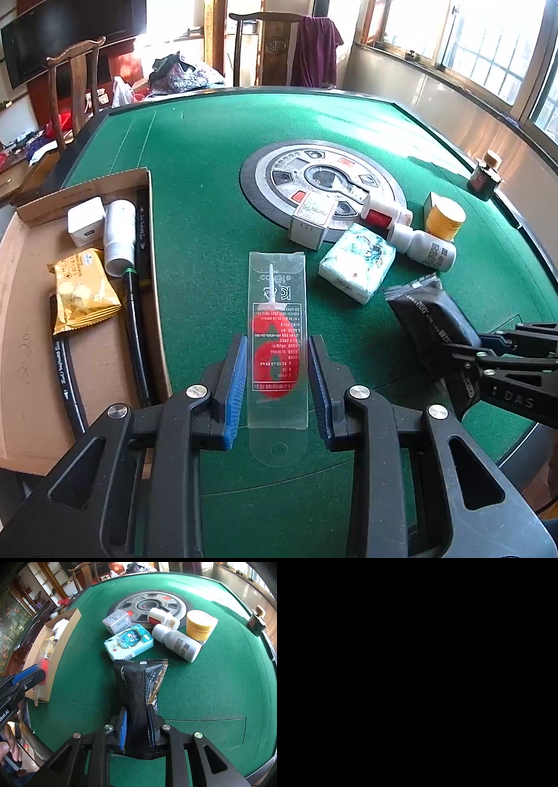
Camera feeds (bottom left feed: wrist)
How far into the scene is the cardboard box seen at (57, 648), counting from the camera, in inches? About 8.1 inches from the camera.
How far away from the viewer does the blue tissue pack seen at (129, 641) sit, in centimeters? Around 17.1 centimeters.
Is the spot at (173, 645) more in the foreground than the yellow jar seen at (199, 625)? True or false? False.
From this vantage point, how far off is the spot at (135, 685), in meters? Approximately 0.111 meters.
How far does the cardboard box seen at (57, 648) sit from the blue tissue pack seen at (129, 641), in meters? Somewhere around 0.192 meters.
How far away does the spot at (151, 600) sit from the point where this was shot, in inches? I'd estimate 9.3 inches.
